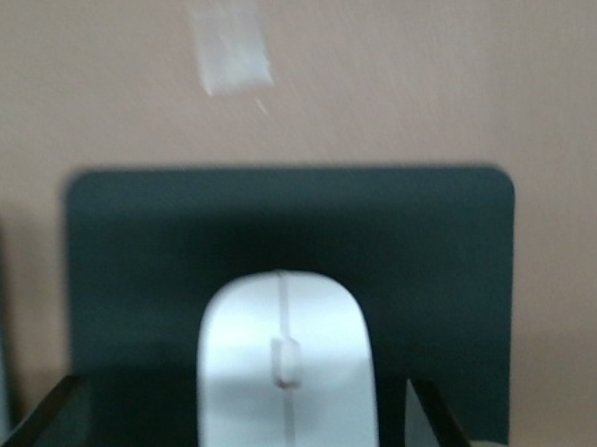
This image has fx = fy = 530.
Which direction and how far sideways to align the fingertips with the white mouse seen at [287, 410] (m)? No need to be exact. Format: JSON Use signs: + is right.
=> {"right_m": 0.01}
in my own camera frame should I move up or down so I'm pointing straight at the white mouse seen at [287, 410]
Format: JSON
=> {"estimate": "down"}
